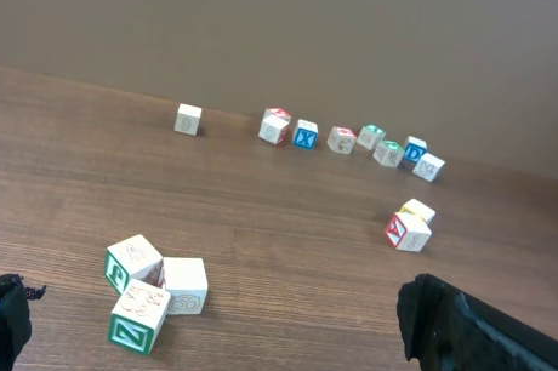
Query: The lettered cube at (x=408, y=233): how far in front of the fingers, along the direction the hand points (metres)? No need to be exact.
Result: 0.26 m
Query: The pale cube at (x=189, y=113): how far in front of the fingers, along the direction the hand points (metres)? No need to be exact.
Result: 0.42 m
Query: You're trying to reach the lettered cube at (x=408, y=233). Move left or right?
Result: right
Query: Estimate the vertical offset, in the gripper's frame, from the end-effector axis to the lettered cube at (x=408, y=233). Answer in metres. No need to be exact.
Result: down by 0.18 m
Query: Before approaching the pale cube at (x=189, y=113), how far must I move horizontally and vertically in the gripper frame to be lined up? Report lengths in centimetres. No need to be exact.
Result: left by 4 cm and down by 11 cm
